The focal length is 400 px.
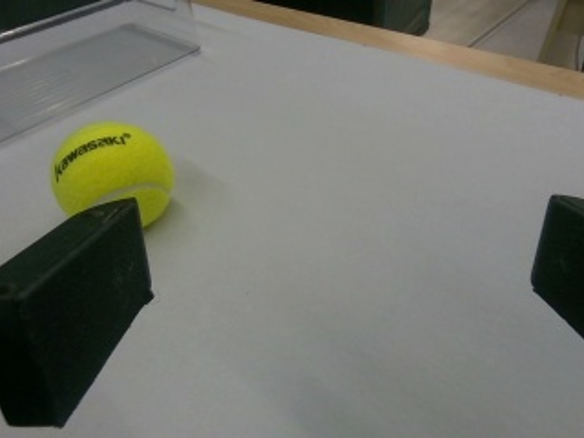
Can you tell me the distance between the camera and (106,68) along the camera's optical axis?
0.439m

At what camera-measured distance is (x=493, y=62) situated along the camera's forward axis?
0.421 m

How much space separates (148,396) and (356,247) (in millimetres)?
132

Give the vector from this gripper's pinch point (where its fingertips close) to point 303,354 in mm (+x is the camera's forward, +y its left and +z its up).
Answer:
(78, 9, -59)

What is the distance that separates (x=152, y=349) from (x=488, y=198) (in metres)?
0.217

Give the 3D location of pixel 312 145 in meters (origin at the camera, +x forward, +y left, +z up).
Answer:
(0.309, -0.017, 0.058)

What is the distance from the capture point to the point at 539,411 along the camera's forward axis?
0.525 feet

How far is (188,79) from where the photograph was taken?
406 mm

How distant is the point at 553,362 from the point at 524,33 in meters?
2.394

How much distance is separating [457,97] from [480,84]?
3.3cm

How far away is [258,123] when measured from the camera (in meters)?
0.338

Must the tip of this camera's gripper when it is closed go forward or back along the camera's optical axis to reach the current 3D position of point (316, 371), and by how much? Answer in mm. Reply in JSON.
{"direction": "forward", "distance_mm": 71}

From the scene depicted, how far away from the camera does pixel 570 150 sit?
0.275m

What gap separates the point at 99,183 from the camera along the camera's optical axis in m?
0.214

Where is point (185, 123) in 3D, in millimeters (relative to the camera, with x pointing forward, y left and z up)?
(347, 92, 83)

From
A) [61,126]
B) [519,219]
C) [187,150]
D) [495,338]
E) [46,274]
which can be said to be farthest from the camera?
[61,126]

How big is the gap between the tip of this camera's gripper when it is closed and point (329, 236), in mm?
130

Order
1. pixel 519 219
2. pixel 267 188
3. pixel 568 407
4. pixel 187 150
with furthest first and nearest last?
pixel 187 150 → pixel 267 188 → pixel 519 219 → pixel 568 407

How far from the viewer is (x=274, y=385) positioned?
18.1cm

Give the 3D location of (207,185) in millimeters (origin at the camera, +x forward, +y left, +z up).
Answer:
(287, 60, 24)

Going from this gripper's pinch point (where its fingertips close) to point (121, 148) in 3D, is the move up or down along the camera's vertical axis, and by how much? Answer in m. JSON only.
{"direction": "up", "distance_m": 0.045}

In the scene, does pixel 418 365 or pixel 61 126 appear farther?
pixel 61 126

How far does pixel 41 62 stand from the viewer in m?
0.466

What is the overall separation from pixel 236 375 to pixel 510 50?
7.273 feet

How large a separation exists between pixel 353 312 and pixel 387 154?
0.139 m

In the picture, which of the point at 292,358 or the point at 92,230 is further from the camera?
the point at 292,358
